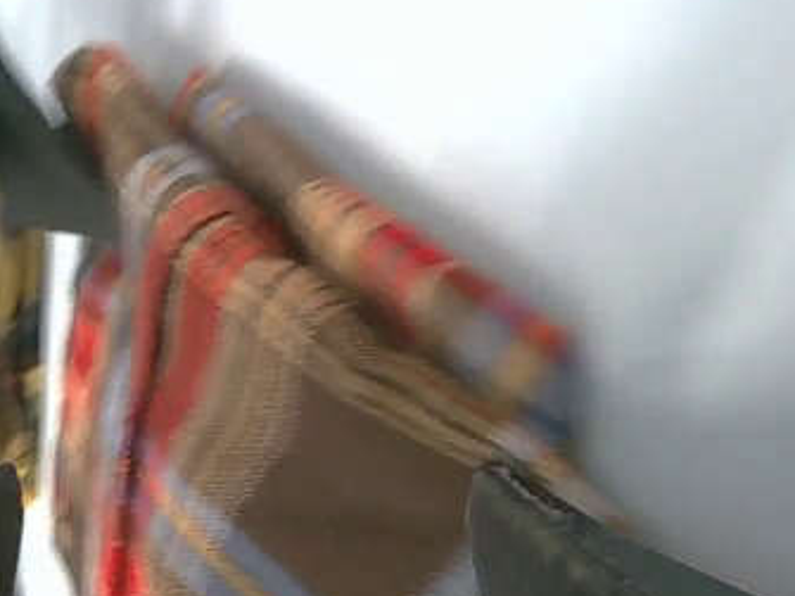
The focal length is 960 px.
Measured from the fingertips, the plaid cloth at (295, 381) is 0.046 metres away.
